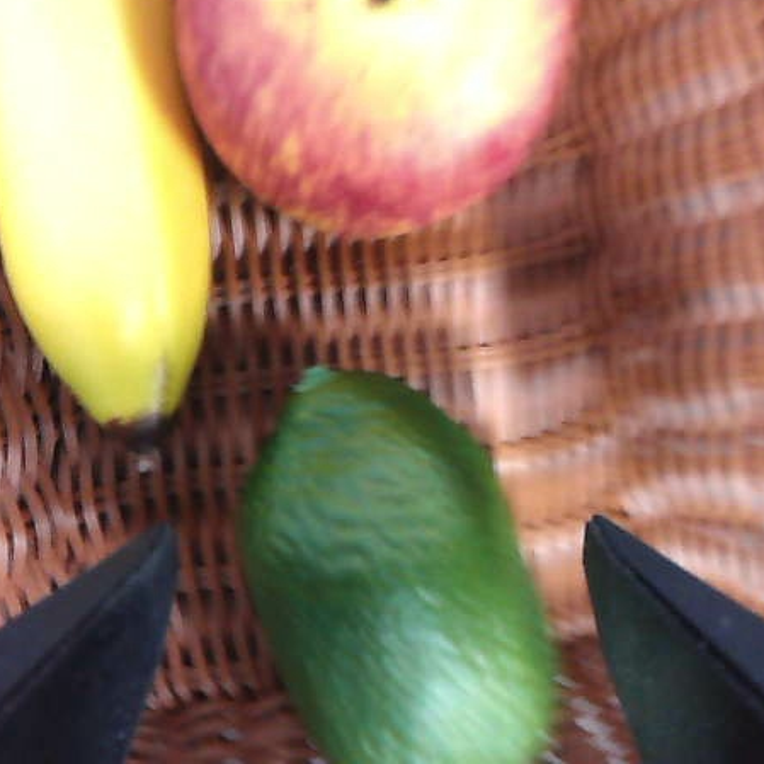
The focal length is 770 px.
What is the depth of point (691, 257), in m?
0.161
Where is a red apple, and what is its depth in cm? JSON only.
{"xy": [371, 75], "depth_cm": 11.8}
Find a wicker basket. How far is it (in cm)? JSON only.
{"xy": [678, 339], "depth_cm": 16.6}
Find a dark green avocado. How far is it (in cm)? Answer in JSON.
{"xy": [395, 584], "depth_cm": 13.0}
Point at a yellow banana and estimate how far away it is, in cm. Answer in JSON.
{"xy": [80, 169], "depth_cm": 13.8}
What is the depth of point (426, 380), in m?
0.185
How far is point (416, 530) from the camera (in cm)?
13.2
